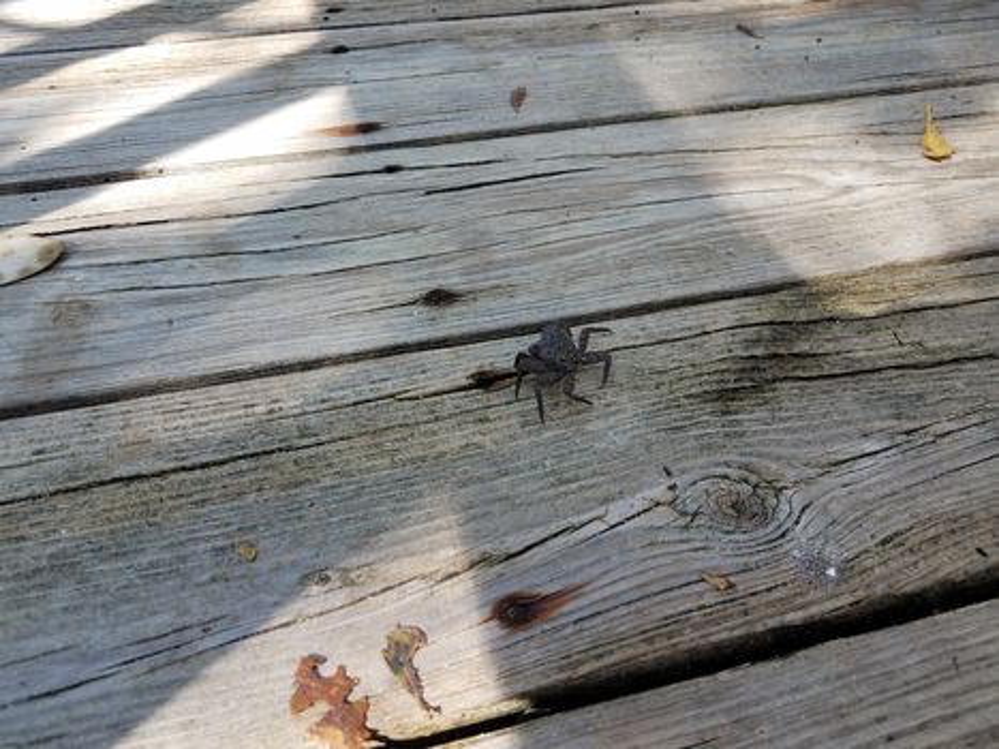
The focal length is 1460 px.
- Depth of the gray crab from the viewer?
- It's 17.8 inches away.
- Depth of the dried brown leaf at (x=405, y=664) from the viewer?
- It's 15.4 inches away.
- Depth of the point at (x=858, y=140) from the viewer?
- It's 23.2 inches away.
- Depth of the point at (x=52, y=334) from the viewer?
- It's 19.0 inches away.
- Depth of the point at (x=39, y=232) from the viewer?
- It's 20.8 inches away.
